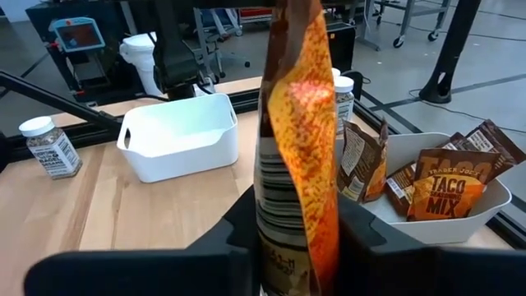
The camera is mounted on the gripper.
From the camera's view, is it untrue that the white cap at <37, 126> is not to the left of the packet at <360, 182>? yes
Which side of the packet at <360, 182> is the white cap at <37, 126> not on, right or left? right
